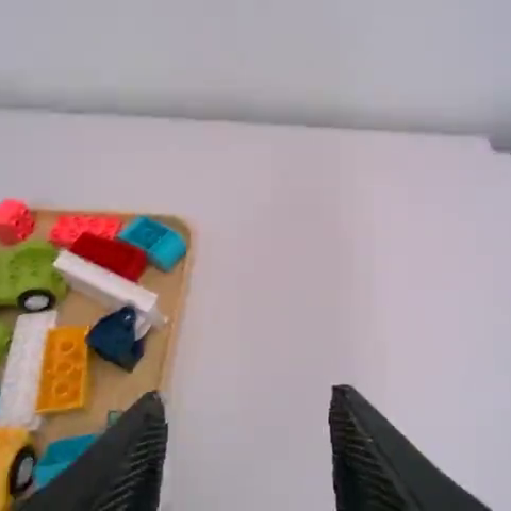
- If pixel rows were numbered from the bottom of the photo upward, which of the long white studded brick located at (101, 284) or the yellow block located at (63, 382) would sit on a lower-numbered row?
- the yellow block
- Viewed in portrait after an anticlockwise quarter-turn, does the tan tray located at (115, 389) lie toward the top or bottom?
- bottom
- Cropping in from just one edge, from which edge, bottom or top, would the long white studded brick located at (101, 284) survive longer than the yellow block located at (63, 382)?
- bottom
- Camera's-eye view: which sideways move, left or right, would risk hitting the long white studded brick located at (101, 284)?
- left
